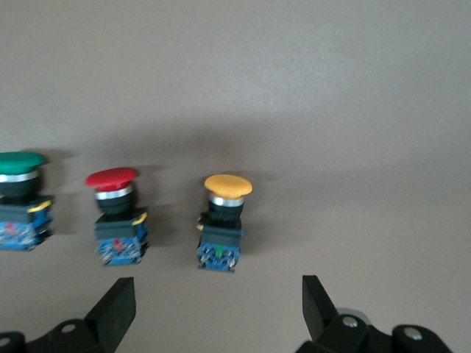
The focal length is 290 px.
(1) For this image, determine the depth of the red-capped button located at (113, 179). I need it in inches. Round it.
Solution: 9 inches
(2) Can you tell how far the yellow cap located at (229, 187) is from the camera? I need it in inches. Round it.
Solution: 9 inches
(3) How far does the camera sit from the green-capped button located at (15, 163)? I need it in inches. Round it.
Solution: 9 inches
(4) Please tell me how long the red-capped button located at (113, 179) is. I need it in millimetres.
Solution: 39 millimetres
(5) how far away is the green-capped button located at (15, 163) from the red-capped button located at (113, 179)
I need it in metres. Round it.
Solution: 0.08 metres
